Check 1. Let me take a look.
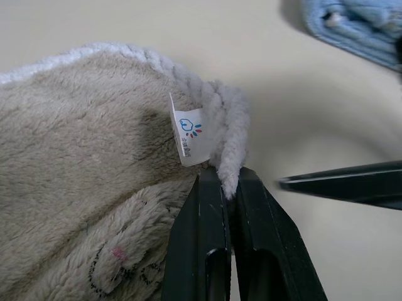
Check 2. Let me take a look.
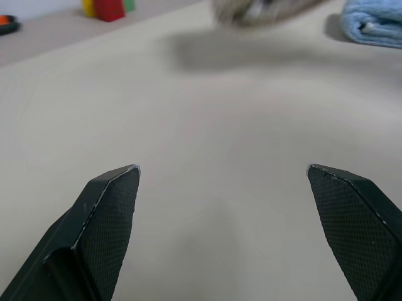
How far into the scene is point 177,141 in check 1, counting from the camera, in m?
About 0.105 meters from the camera.
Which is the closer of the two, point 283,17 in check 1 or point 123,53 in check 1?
It looks like point 123,53 in check 1 is nearer.
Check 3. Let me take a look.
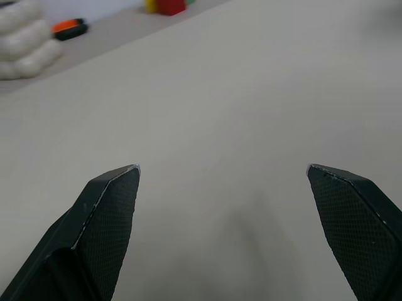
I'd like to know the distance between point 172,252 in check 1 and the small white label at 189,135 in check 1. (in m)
Close to 0.055 meters.
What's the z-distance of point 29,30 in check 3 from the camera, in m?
Depth: 0.327 meters.
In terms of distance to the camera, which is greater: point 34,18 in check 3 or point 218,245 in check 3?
Farther: point 34,18 in check 3
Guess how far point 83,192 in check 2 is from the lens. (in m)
I'd say 0.070 meters.
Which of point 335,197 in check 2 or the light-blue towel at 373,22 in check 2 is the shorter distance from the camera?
Looks like point 335,197 in check 2.
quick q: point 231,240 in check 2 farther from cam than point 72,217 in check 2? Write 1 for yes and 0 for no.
1
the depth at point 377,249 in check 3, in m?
About 0.062 meters from the camera.
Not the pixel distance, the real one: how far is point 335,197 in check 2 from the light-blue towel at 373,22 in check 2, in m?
My estimate is 0.368 meters.
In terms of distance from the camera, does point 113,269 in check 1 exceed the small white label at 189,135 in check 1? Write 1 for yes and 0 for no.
0
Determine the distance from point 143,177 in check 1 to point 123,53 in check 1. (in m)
The distance is about 0.067 meters.
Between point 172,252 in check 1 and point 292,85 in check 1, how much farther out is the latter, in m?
About 0.147 meters further away.
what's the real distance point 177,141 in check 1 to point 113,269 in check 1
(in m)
My estimate is 0.053 meters.
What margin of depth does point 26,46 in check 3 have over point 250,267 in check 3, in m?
Approximately 0.216 meters.
